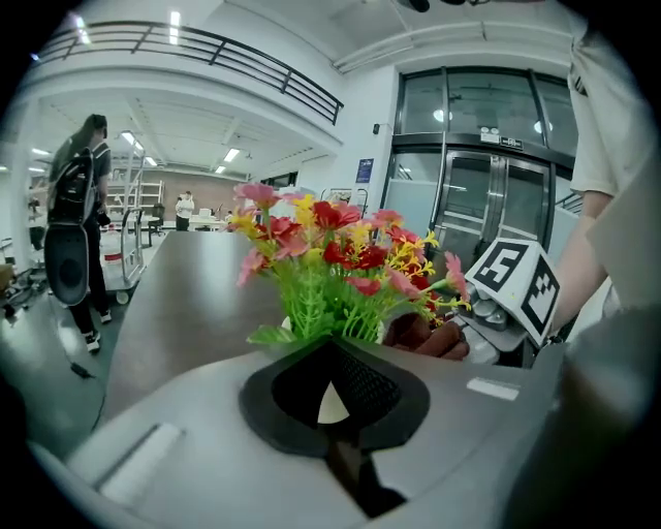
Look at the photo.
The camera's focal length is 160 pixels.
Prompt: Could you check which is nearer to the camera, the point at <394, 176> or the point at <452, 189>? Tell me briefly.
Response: The point at <452, 189> is nearer.

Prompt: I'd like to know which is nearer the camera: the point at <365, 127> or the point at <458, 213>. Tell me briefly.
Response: The point at <458, 213> is nearer the lens.

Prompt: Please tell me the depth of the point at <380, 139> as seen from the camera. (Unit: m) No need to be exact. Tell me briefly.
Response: Somewhere near 2.3 m.

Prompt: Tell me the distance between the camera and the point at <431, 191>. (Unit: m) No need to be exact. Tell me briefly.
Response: That's 2.2 m.

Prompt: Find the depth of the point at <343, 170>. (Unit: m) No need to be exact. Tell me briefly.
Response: I'd estimate 2.9 m.

